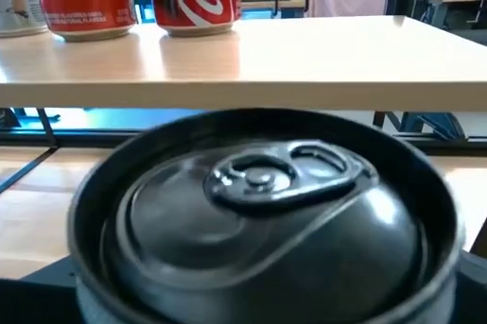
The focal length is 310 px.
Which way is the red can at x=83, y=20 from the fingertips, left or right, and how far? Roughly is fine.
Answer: left by 12 cm
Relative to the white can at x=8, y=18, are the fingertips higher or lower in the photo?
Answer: lower
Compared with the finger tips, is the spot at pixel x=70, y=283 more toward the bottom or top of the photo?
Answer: bottom
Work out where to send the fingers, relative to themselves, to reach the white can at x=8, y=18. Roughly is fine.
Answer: left by 21 cm / up by 9 cm / forward by 19 cm
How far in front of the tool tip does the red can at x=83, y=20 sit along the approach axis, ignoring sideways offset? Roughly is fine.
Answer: 14 cm
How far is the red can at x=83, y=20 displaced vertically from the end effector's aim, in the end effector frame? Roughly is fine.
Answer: up by 8 cm
